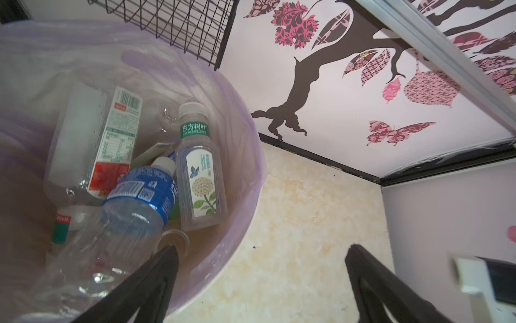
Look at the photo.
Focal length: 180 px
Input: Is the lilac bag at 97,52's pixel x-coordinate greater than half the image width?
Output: no
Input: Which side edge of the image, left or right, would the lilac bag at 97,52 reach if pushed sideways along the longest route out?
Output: right
